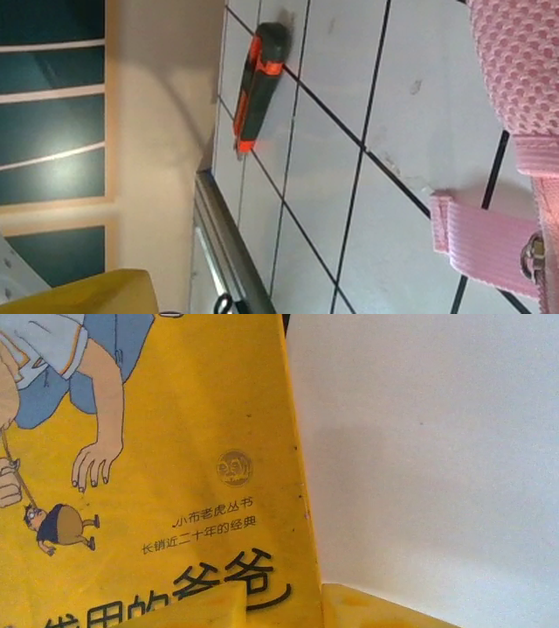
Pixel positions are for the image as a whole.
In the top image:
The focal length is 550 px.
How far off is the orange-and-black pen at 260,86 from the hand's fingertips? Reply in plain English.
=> Distance from the fingertips to the orange-and-black pen at 260,86: 0.343 metres.
